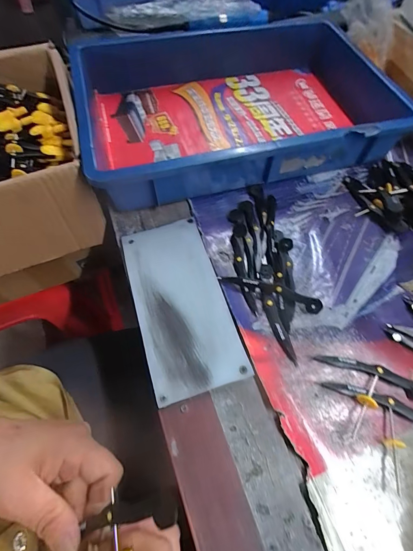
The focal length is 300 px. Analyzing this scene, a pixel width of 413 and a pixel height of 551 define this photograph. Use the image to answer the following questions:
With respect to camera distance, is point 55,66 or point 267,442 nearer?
point 267,442

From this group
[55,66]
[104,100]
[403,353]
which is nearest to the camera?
[403,353]

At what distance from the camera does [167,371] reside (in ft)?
0.974

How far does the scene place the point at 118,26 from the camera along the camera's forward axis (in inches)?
20.89

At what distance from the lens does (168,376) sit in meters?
0.295

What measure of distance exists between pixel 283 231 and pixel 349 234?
87mm

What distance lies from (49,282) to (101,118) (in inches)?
10.43

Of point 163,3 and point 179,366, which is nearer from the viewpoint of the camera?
point 179,366

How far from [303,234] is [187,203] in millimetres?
158

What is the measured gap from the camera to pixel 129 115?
0.469 m

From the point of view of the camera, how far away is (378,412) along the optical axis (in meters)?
0.286

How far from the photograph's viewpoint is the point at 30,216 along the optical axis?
1.148 feet

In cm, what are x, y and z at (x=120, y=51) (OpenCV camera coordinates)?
(-12.6, -32.9, 43.7)

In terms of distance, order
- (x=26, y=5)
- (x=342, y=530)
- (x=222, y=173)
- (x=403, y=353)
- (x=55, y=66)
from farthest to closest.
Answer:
1. (x=26, y=5)
2. (x=55, y=66)
3. (x=222, y=173)
4. (x=403, y=353)
5. (x=342, y=530)

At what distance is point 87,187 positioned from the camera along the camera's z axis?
362mm

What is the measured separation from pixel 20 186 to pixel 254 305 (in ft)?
0.925

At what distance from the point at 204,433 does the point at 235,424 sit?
3.0 centimetres

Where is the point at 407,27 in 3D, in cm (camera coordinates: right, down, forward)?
(29.7, -36.5, 41.8)

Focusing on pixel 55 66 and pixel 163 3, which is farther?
pixel 163 3

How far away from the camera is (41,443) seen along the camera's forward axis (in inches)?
8.89

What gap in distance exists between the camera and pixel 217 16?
0.541 m

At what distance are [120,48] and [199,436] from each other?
1.693 feet

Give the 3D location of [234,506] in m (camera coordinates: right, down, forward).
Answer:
(0.024, 0.187, 0.251)
